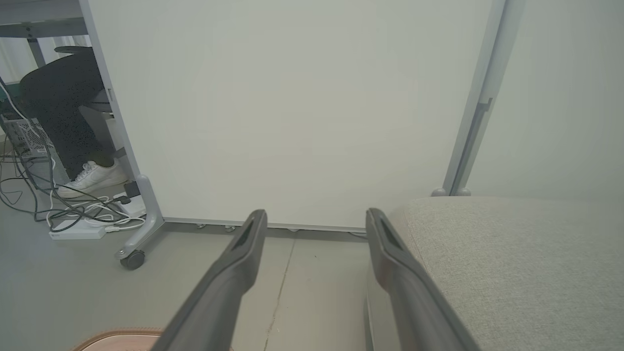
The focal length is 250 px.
At what distance from the camera does the spot at <575, 173> appear? Use centimetres. Leave out the unit.
70.0
What's the distance to the spot at <142, 73> from the camera position? Use centimetres. Leave out the unit.
66.7
Compared with the spot at <568, 47>, is the spot at <109, 191> farther from the camera? True or false?
true
What distance separates the spot at <227, 100> from the camera? Use centimetres. Leave out the unit.
68.4
What is the distance between the camera and the spot at <521, 311>? Use centimetres. Leave out the unit.
22.8
